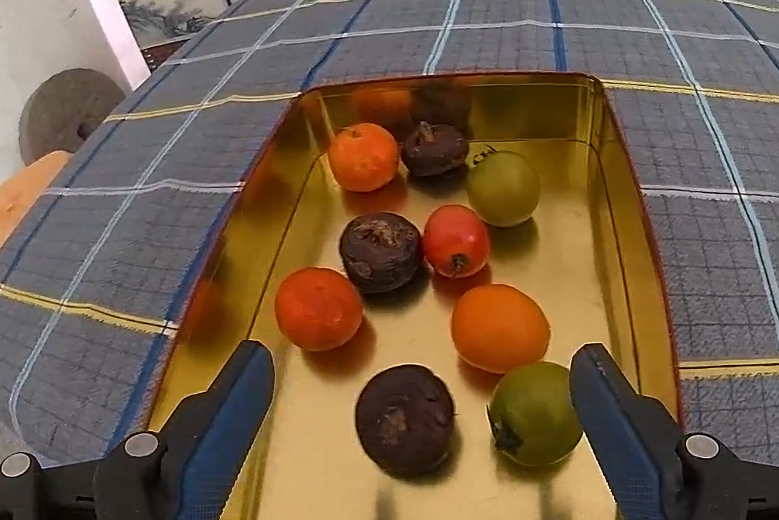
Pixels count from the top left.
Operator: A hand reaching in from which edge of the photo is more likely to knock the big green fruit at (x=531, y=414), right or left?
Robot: Right.
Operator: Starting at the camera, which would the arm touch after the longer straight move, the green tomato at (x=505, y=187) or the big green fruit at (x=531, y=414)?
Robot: The green tomato.
